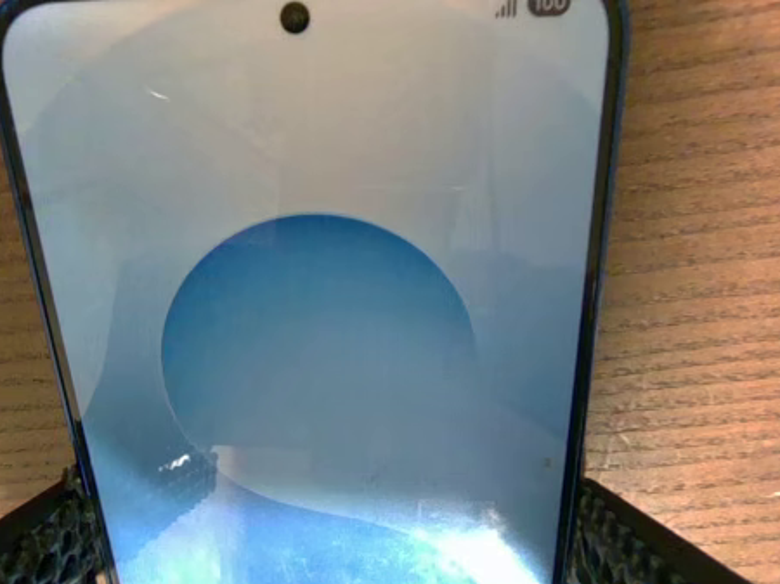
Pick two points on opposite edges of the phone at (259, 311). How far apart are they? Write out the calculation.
Physical size ≈ 7.5 cm
Edges: (44, 311), (595, 311)
Apparent size = 595 - 44 = 551 px
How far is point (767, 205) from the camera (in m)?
0.078
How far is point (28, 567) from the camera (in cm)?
7.3
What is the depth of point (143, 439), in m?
0.083
